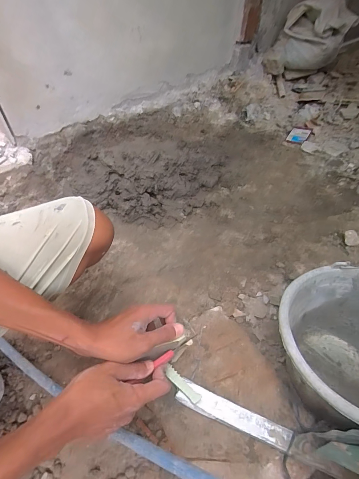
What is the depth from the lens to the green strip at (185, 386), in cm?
44.4
